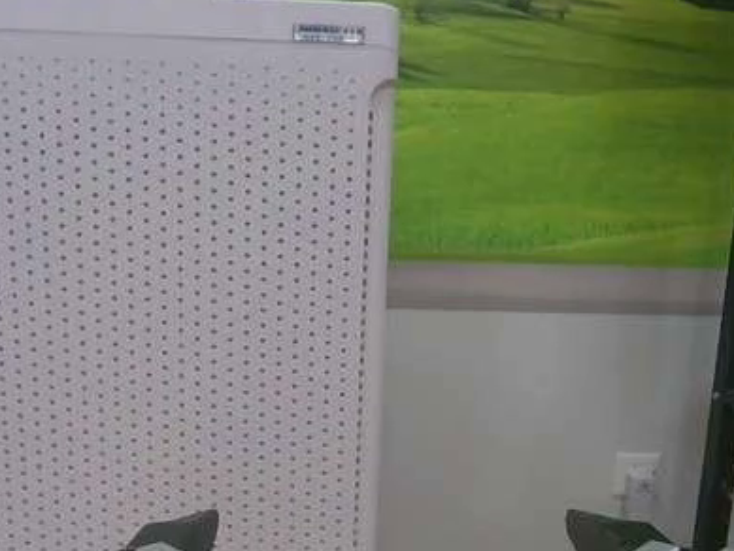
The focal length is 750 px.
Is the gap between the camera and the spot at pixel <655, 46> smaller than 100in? yes
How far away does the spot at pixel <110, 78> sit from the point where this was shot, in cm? 73.5
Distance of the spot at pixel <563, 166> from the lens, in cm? 128.8
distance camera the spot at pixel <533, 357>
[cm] 131.6
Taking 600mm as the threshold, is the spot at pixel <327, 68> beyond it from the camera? yes
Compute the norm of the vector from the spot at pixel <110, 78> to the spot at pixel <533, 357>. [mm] 864
